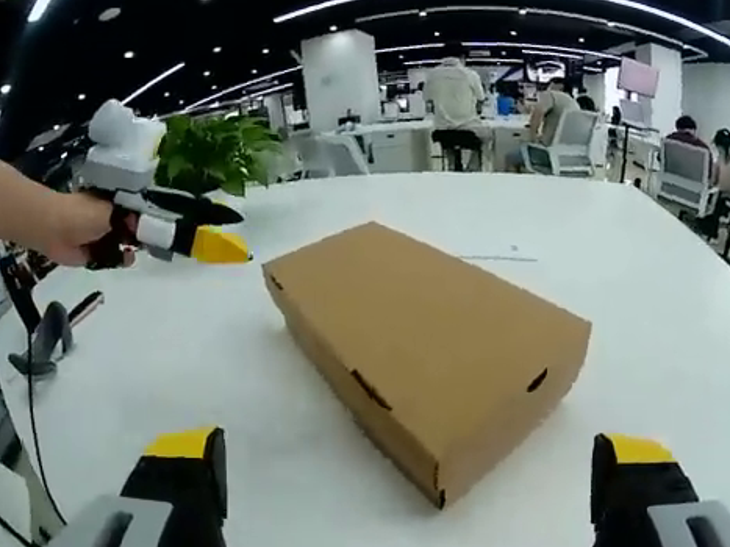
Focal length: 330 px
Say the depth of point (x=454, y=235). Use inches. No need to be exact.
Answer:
23
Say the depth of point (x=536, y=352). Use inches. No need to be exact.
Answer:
7
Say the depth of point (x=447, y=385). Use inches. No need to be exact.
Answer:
7
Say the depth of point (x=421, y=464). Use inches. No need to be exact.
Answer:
6
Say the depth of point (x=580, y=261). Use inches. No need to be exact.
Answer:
17
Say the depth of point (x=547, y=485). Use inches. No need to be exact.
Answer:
7
